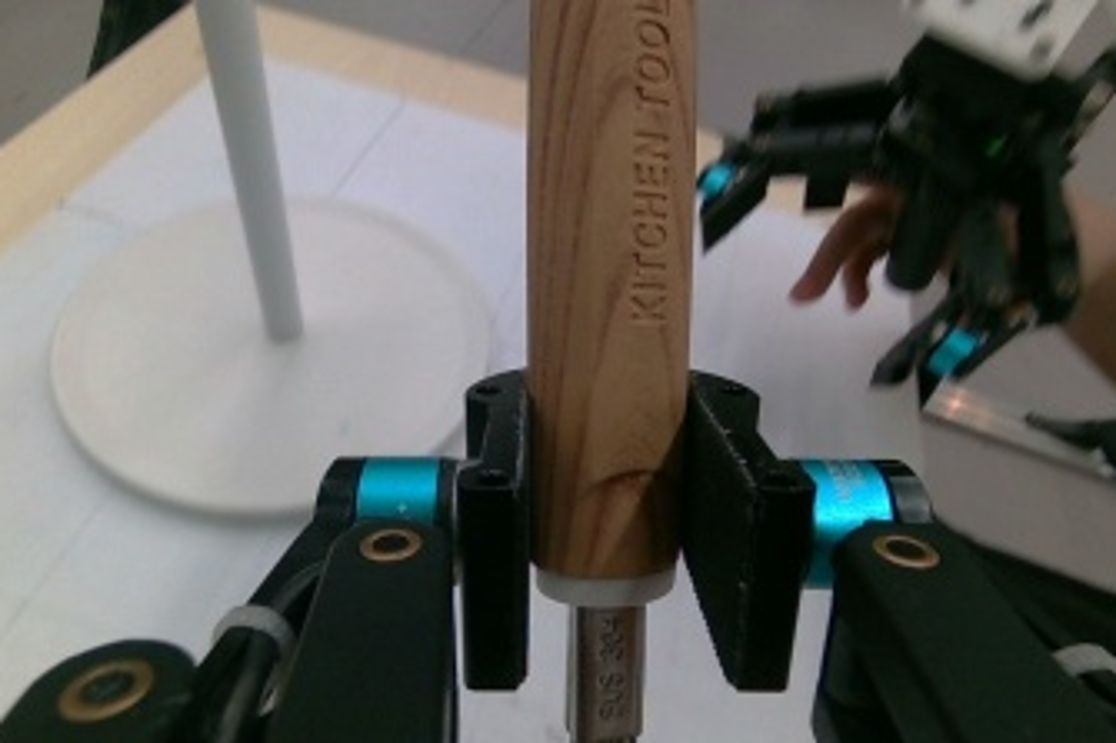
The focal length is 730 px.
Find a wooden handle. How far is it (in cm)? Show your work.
Location: (611, 44)
Edges: (526, 287), (686, 290)
Apparent size = sqrt((686 - 526)^2 + (290 - 287)^2) = 160 px
Actual size ≈ 1.9 cm
Distance from the camera = focal length * actual size / apparent size = 730 * 1.9 / 160 = 8.7 cm
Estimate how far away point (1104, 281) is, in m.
0.341
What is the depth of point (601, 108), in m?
0.082
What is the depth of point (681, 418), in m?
0.084
